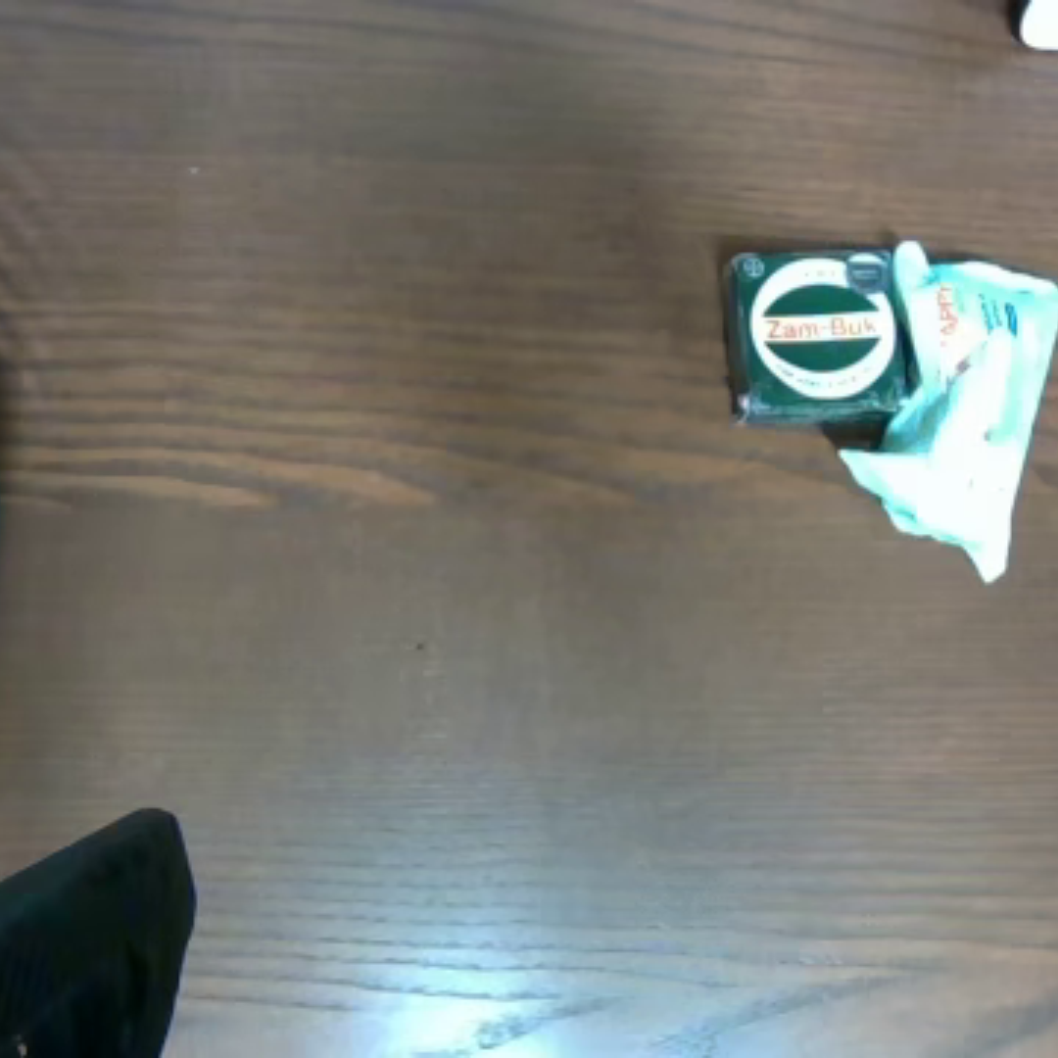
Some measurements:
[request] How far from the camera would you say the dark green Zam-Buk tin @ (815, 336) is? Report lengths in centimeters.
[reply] About 36.1 centimetres from the camera.
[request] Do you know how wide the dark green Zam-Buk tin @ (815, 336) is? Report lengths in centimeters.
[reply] About 6.5 centimetres, judging by the image.
